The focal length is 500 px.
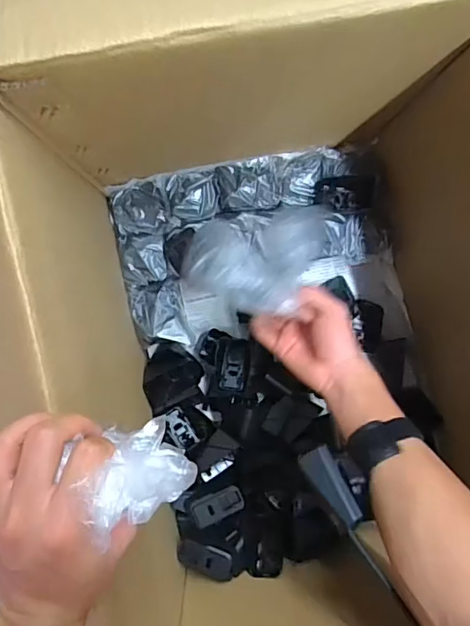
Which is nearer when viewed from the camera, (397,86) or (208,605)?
(397,86)

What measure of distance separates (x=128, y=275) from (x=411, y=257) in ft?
1.18

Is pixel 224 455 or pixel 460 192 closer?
pixel 460 192

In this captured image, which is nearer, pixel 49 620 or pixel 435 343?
pixel 49 620

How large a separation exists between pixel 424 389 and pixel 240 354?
0.872 ft

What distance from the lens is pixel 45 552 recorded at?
270 mm

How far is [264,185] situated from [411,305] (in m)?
0.25

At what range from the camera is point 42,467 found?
279 millimetres

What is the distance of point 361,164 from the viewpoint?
0.63 meters

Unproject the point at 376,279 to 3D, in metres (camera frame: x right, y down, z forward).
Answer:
(0.197, -0.047, 0.693)

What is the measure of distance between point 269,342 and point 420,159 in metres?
0.26

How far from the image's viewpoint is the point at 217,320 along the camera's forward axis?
2.270 ft

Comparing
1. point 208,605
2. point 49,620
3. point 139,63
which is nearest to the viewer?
point 49,620

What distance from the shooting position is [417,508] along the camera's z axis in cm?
38.1

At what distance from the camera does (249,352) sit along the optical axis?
66.3 cm

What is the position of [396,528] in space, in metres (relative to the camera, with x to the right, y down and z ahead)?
(0.126, 0.168, 0.386)

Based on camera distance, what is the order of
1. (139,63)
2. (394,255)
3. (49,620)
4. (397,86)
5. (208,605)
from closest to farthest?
(49,620) < (139,63) < (397,86) < (208,605) < (394,255)

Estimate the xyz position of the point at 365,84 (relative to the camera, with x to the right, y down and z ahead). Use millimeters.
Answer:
(120, -211, 458)

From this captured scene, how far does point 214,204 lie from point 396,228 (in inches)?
9.26

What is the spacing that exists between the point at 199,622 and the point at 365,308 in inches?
17.38

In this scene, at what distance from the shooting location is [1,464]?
0.29 metres

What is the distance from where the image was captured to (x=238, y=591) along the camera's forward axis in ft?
1.98

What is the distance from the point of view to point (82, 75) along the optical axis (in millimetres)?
350
